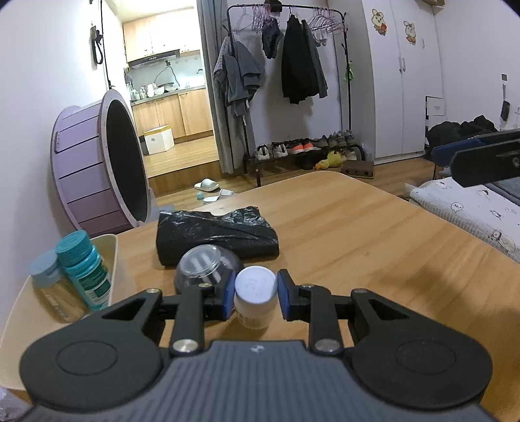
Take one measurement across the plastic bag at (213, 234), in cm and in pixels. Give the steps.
Real size: about 14.9 cm
Endpoints: (156, 239), (274, 230)
Apparent size = sqrt((274 - 156)^2 + (239 - 230)^2) = 118 px
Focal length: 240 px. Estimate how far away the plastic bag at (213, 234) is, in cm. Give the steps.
Depth = focal length * real size / apparent size = 240 * 14.9 / 118 = 30.3 cm
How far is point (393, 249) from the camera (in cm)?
26.4
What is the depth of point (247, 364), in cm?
5.4
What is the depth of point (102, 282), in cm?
22.1
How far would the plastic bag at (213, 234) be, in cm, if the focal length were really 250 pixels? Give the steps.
Depth = focal length * real size / apparent size = 250 * 14.9 / 118 = 31.6 cm
